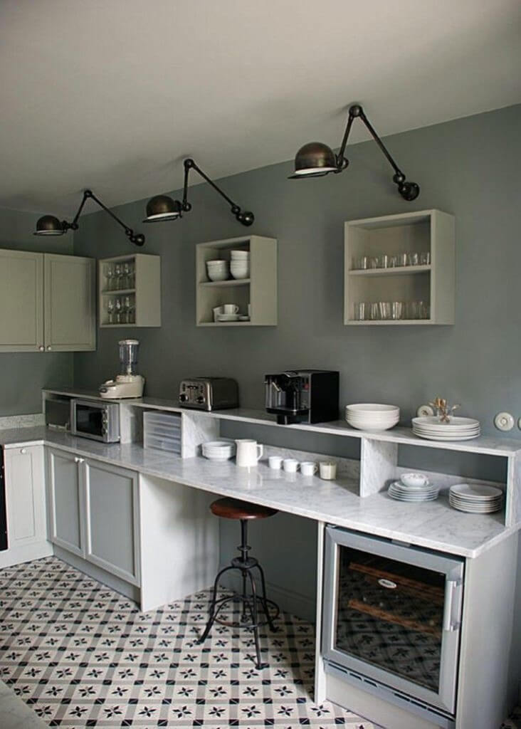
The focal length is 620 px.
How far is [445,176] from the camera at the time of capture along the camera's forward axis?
2.71 m

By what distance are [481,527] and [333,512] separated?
568 mm

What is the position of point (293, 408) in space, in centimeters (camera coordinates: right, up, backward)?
(16, -21, -301)

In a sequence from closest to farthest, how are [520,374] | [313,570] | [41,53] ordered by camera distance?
[41,53] → [520,374] → [313,570]

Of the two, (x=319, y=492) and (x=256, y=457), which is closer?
(x=319, y=492)

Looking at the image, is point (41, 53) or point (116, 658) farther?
point (116, 658)

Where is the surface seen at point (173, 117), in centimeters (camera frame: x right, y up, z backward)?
(-38, 107, -268)

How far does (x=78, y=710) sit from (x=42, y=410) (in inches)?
108

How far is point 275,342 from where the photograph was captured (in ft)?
11.4

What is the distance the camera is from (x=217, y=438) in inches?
148

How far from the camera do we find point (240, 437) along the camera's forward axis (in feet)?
12.1

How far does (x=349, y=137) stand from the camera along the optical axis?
9.75 ft

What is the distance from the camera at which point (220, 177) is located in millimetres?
3701

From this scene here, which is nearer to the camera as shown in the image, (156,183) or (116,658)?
(116,658)

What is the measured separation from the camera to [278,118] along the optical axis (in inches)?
107

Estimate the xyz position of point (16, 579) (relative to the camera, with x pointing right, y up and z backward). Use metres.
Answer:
(-1.52, -1.35, -3.86)

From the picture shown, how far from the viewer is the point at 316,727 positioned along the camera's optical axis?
244 centimetres

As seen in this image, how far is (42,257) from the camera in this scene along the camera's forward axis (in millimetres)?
4523

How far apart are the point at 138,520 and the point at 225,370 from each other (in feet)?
3.32

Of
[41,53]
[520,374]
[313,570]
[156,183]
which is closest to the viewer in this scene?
[41,53]

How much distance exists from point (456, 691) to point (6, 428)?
12.1 ft

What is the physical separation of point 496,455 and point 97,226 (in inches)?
141

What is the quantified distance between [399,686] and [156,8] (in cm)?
242
